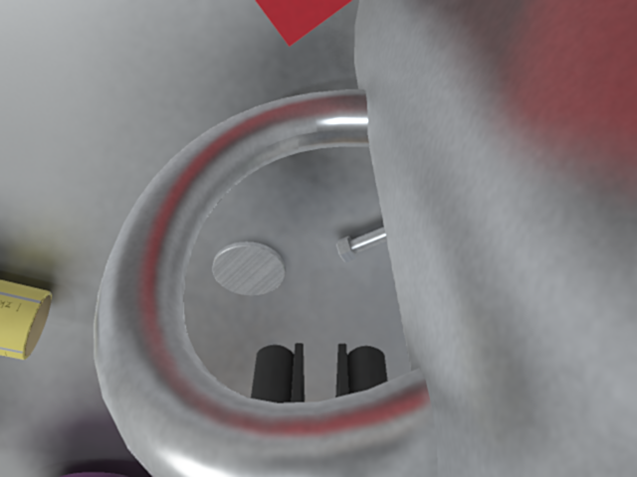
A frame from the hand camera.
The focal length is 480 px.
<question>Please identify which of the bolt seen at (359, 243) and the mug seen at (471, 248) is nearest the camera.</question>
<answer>The mug.</answer>
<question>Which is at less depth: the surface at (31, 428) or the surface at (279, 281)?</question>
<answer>The surface at (279, 281).</answer>
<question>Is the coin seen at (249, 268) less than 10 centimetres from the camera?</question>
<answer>No.</answer>
